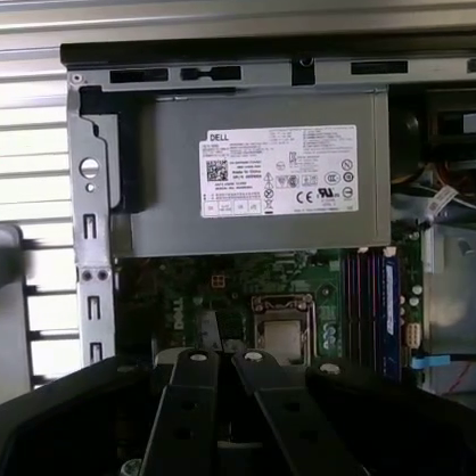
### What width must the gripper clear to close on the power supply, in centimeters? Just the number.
7.8

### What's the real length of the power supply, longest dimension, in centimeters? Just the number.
12.2

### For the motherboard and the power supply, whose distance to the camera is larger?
motherboard

